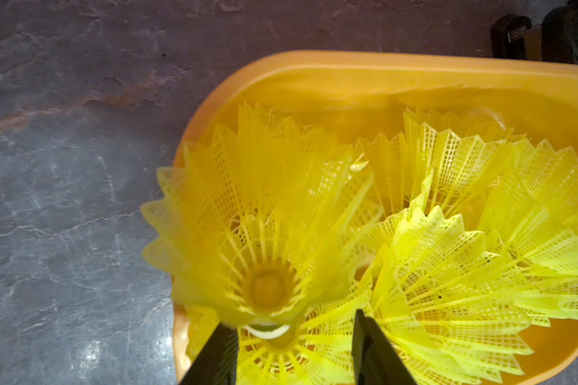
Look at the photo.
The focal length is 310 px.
Prompt: Need the left-right offset of the box seen at 382,73 wrt the fingertips. Measure in cm.
Response: right by 3 cm

Prompt: How far ahead of your fingertips is the box seen at 382,73, counting only the way the gripper faces? Measure in cm.
Response: 6 cm

Prompt: Am I supposed to move up or down in my camera frame to point at the box seen at 382,73?
Response: up

